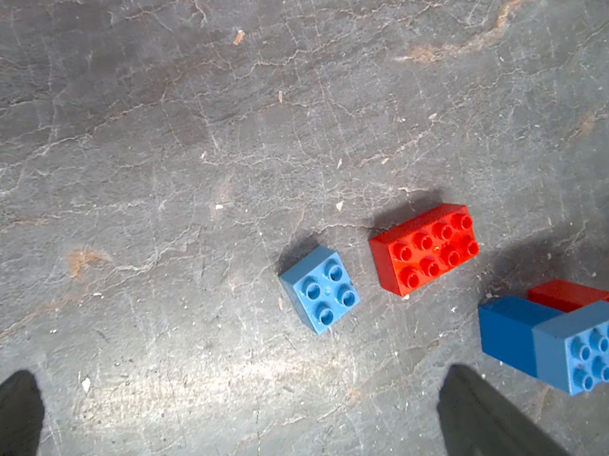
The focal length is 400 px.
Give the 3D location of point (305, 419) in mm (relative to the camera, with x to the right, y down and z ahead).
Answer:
(-2, 104, 257)

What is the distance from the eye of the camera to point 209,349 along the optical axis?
0.732 feet

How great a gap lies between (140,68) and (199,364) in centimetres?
15.1

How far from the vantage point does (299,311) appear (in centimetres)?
23.8

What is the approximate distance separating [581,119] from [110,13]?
0.35m

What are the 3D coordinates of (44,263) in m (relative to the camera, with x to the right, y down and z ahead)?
(-0.125, 0.016, 0.178)

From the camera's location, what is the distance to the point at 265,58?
0.22 meters

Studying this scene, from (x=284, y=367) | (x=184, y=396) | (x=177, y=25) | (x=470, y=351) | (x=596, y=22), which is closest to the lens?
(x=177, y=25)

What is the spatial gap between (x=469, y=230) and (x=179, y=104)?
7.65 inches

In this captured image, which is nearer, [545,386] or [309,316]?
[309,316]

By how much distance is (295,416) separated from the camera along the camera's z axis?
254 millimetres

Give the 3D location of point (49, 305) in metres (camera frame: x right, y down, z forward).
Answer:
(-0.123, 0.035, 0.181)

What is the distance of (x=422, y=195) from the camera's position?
0.28 m

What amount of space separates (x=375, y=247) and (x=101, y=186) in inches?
6.45

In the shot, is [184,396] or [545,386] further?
[545,386]

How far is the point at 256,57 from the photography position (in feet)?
0.71

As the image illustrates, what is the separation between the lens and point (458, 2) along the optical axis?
27.8 centimetres

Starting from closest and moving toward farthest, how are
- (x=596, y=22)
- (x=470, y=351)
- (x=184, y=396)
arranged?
1. (x=184, y=396)
2. (x=470, y=351)
3. (x=596, y=22)

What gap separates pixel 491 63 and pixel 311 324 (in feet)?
0.70

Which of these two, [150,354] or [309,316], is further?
[309,316]

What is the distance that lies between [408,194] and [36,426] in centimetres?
23.3

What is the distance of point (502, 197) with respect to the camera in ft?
1.03

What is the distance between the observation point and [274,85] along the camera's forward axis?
0.22m
